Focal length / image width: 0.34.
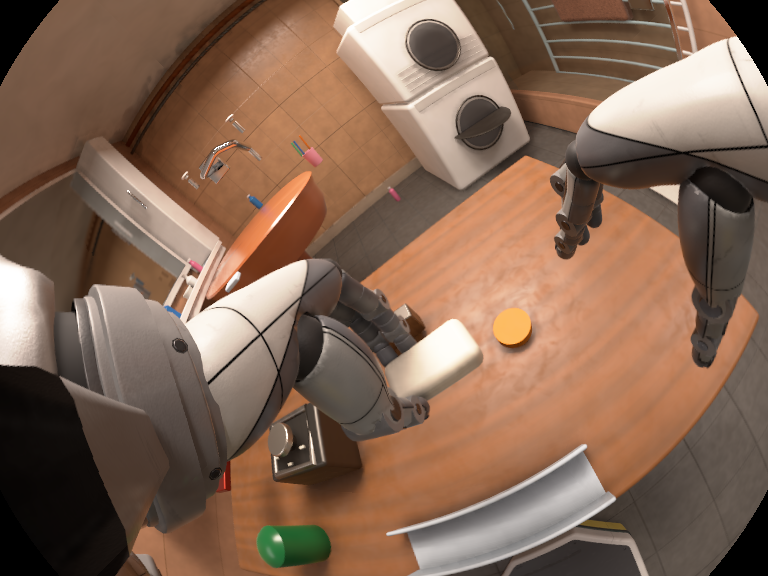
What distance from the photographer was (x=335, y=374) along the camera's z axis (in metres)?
0.083

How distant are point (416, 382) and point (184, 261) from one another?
7.421 ft

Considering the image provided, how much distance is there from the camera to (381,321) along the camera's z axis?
0.180 meters

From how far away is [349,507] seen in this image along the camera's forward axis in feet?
1.191

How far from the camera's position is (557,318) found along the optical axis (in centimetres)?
35.1

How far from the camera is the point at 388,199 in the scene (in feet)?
8.851

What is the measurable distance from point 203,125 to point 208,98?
28.5 cm

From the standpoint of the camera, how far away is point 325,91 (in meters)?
1.992

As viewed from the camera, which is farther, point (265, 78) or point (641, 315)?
point (265, 78)

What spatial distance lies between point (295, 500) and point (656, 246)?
88.2cm

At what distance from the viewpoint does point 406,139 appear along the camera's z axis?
2198 millimetres

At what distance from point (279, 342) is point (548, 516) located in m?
0.394

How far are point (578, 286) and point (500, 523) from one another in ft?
1.257

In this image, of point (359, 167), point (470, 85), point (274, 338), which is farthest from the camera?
point (359, 167)

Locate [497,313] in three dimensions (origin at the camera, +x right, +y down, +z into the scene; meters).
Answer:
(0.198, 0.045, 0.426)

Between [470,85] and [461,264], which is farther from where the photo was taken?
[470,85]

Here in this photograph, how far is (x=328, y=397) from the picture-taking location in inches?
3.34

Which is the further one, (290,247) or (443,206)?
(443,206)

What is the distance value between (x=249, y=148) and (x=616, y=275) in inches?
74.73

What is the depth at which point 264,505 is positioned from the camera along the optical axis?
46.0 cm

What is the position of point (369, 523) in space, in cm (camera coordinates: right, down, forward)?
(-2.5, 41.0, 32.5)

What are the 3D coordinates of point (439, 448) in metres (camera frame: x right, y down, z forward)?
(0.088, 0.253, 0.353)

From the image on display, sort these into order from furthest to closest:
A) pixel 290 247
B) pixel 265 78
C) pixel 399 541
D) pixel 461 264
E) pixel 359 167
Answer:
1. pixel 359 167
2. pixel 265 78
3. pixel 290 247
4. pixel 461 264
5. pixel 399 541
